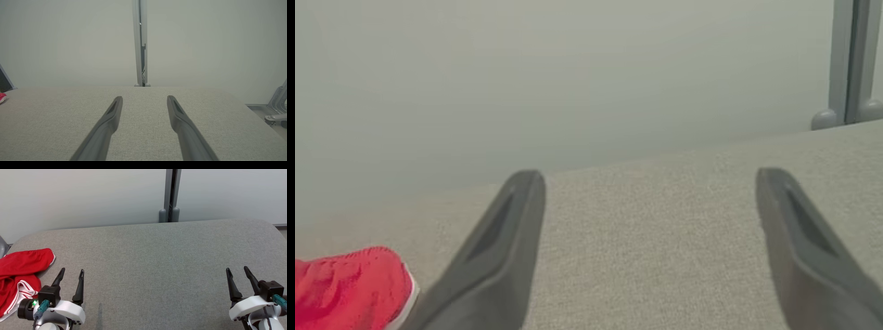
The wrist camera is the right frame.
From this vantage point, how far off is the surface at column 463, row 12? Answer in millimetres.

665

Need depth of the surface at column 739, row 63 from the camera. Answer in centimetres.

71.3

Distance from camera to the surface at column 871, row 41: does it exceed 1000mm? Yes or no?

no

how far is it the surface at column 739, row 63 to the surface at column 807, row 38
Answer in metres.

0.101

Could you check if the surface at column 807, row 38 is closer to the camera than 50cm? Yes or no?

no

